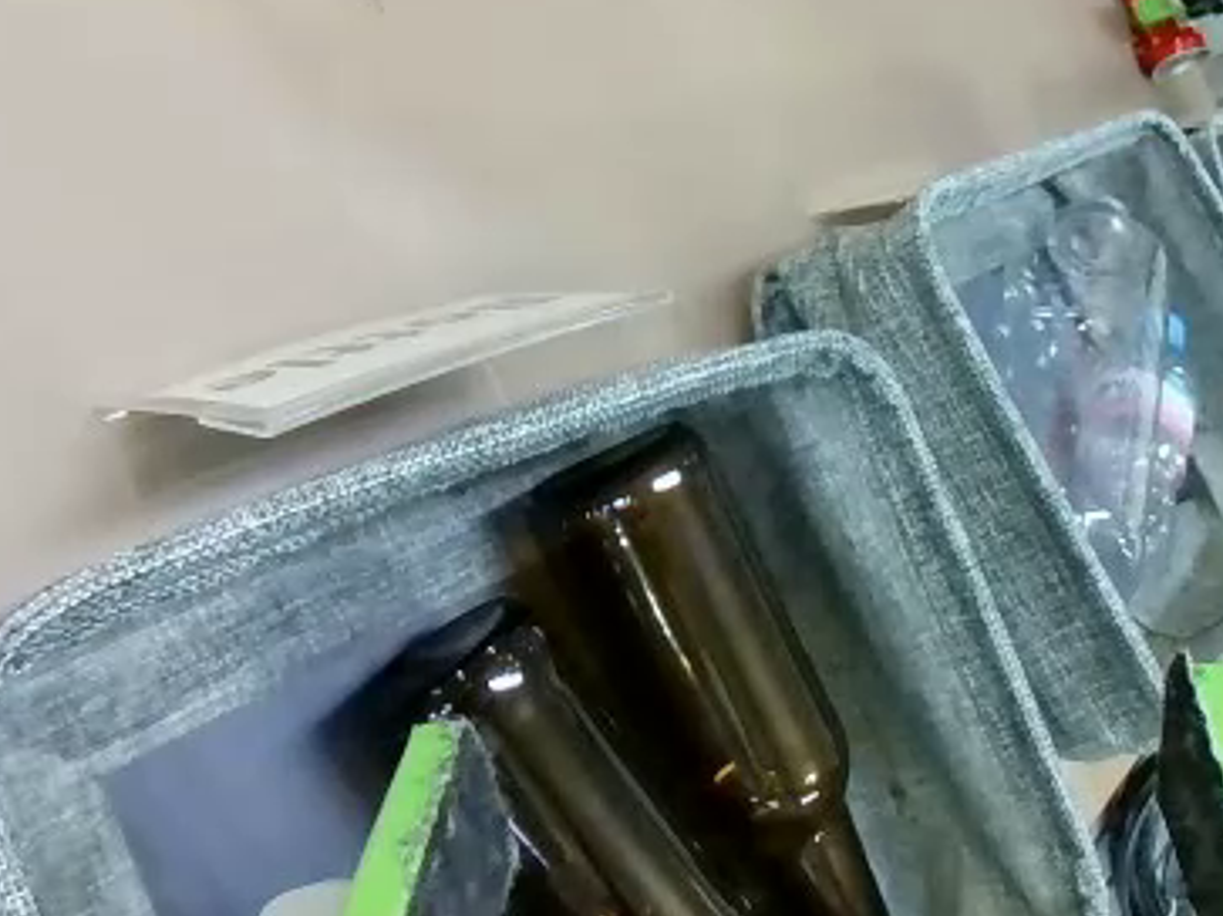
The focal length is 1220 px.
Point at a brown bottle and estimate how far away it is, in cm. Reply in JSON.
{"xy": [638, 520], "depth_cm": 32.2}
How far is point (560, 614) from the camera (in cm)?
34.1
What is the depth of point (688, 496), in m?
0.330
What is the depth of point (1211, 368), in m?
0.630
